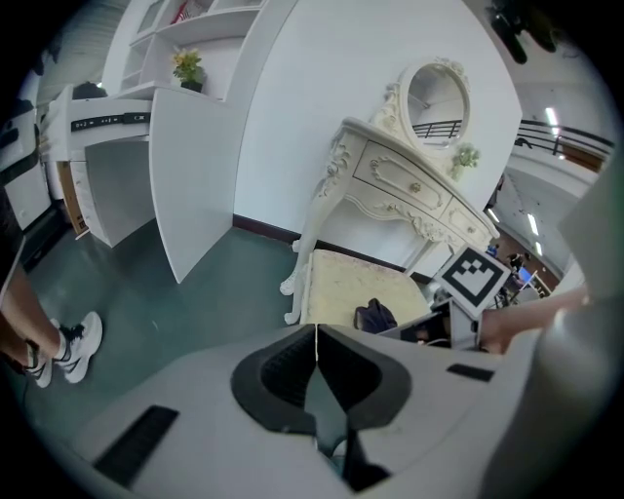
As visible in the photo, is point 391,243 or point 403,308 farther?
point 391,243

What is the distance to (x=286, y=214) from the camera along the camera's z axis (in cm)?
97.6

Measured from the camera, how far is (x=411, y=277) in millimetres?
1249

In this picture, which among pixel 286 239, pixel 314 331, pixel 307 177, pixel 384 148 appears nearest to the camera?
pixel 314 331

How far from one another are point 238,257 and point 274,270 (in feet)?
0.748

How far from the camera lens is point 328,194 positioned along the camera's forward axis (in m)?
0.456

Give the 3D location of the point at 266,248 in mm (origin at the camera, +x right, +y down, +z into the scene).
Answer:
(-318, -10, 963)

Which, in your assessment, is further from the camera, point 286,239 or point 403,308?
point 286,239

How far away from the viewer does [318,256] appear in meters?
0.365

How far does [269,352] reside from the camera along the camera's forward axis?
0.064m

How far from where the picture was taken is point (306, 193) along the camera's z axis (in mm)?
888

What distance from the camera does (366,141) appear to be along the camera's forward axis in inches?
14.50

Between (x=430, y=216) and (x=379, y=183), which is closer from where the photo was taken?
(x=379, y=183)

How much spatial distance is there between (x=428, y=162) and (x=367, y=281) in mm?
427

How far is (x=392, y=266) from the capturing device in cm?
118.9

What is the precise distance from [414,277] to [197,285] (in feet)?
5.488

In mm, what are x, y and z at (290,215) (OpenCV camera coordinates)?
(-162, -230, 978)

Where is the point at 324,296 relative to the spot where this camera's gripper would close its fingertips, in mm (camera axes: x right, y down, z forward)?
(11, 31, 145)

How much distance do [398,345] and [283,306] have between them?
26.63 inches

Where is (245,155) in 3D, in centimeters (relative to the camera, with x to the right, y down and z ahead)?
(-41.5, -57.1, 75.3)

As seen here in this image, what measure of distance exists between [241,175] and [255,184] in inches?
4.42

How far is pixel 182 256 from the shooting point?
536 mm

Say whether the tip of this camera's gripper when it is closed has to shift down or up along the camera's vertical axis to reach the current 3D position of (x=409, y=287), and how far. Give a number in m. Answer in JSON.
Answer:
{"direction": "down", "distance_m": 0.055}

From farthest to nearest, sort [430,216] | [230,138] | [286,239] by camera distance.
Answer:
[286,239]
[230,138]
[430,216]

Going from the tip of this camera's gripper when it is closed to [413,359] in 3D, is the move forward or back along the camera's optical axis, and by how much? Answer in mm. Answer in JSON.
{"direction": "back", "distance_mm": 59}

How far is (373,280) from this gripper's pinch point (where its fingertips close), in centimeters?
26.6

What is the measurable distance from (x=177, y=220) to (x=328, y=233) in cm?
87.4
